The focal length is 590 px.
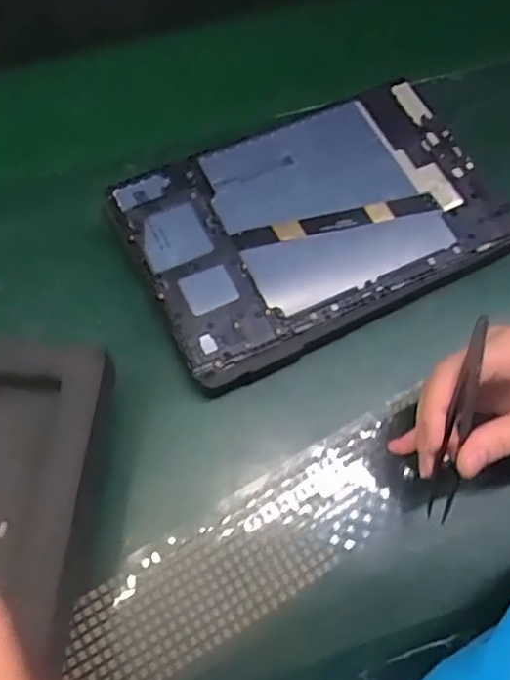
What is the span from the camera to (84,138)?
1.363ft

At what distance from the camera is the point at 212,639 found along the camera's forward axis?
0.31 meters

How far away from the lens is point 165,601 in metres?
0.32

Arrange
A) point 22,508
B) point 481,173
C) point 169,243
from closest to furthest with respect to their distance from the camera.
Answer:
point 22,508
point 169,243
point 481,173

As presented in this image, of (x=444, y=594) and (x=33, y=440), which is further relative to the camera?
(x=444, y=594)

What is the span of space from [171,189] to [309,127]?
109mm

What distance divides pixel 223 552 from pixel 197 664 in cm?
5.7

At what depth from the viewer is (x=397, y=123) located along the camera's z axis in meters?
0.43

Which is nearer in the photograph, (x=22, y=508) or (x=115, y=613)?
(x=22, y=508)

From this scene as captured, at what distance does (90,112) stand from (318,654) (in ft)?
1.23

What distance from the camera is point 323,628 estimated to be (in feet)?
1.04

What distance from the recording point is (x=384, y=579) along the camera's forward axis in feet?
1.08

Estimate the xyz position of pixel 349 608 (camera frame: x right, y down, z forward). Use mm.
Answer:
(51, 147, 323)

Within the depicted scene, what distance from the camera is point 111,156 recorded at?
0.42m

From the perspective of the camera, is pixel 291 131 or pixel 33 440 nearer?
pixel 33 440

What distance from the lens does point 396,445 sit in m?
0.36

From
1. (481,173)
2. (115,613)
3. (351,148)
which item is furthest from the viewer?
(481,173)

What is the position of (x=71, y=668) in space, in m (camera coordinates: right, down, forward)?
(-0.095, 0.171, 0.301)

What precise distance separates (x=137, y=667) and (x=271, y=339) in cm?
19.3

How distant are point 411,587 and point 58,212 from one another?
328 millimetres

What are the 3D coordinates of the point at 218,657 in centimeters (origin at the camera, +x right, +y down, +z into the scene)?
(-2.0, 16.8, 30.9)

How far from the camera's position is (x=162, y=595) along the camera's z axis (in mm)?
318

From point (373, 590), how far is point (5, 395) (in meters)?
0.23
